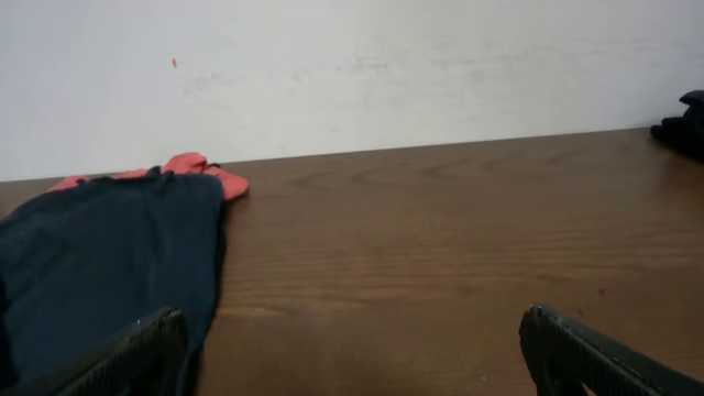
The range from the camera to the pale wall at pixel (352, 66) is 0.552 meters.
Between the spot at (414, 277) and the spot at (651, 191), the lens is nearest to the spot at (414, 277).
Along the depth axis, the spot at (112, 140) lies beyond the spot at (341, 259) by 0.182 meters.
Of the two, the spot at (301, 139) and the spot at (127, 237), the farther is the spot at (301, 139).
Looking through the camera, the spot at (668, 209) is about 0.431 meters away.
